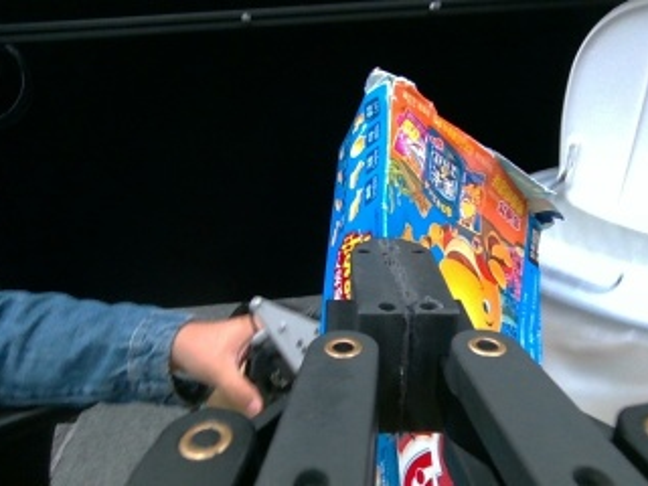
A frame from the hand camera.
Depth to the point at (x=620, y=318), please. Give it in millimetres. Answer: Depth: 182 mm.
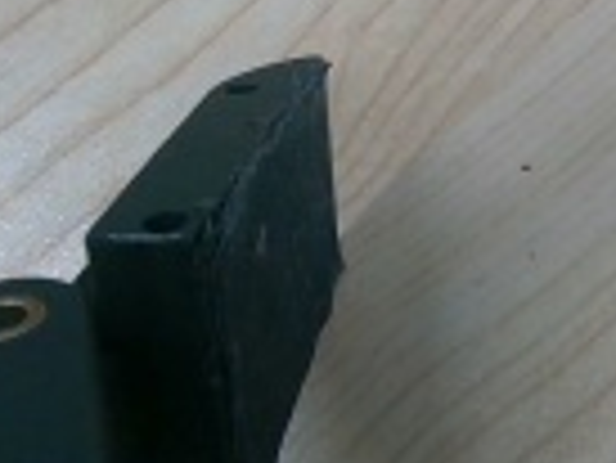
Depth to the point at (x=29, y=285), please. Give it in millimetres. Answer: Depth: 76 mm.
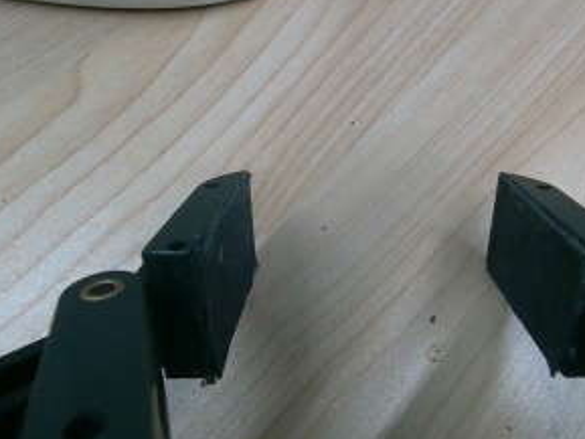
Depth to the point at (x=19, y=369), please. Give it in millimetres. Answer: Depth: 68 mm.
